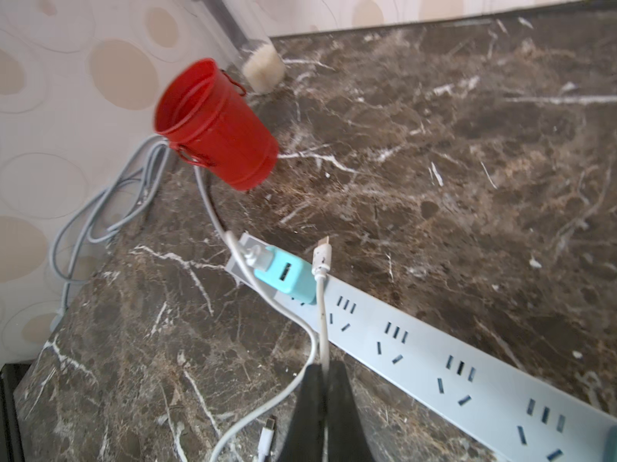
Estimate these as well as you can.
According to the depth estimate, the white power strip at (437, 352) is 162 millimeters from the camera.
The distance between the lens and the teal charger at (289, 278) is 182 millimeters.
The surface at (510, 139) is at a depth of 217 millimeters.
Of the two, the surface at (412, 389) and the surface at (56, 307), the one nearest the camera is the surface at (412, 389).
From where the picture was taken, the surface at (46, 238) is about 481 millimeters away.
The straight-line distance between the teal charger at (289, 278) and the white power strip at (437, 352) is 107 millimeters.
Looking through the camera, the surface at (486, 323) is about 179 millimeters away.
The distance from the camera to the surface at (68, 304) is 509 millimeters.
